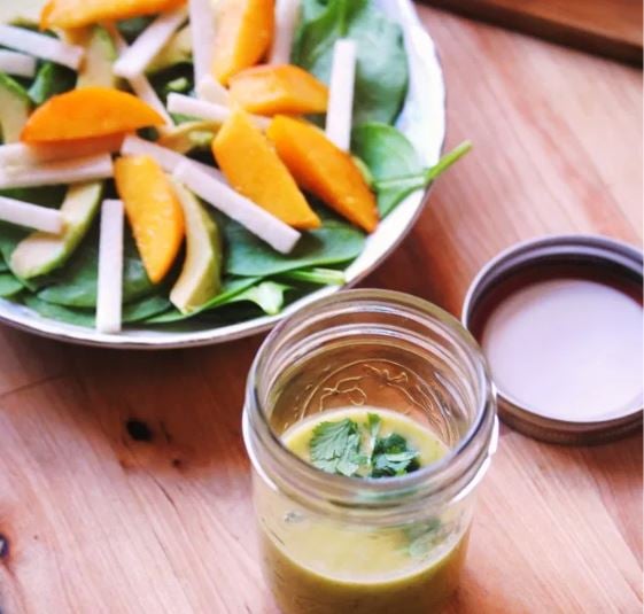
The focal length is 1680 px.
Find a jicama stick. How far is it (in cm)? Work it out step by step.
Location: (110, 267)
Endpoints: (108, 332), (113, 201)
Size in the image = sqrt((113 - 108)**2 + (332 - 201)**2) = 131 px
True size ~ 5.1 cm
Distance = focal length * true size / size in the image = 1680 * 5.1 / 131 = 65.4 cm
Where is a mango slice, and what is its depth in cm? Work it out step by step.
Location: (87, 116)
Endpoints: (25, 124), (152, 108)
Size in the image = sqrt((152 - 25)**2 + (124 - 108)**2) = 128 px
True size ~ 5.1 cm
Distance = focal length * true size / size in the image = 1680 * 5.1 / 128 = 66.9 cm
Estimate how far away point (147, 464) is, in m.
0.647
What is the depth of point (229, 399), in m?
0.663
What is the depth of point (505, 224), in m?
0.720
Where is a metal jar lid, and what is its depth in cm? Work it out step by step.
Location: (544, 261)
Endpoints: (551, 238), (563, 442)
Size in the image = sqrt((563 - 551)**2 + (442 - 238)**2) = 204 px
True size ~ 8.3 cm
Distance = focal length * true size / size in the image = 1680 * 8.3 / 204 = 68.4 cm
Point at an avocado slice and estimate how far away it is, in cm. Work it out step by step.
Location: (198, 256)
Endpoints: (195, 196), (196, 309)
Size in the image = sqrt((196 - 195)**2 + (309 - 196)**2) = 113 px
True size ~ 4.4 cm
Distance = focal length * true size / size in the image = 1680 * 4.4 / 113 = 65.4 cm
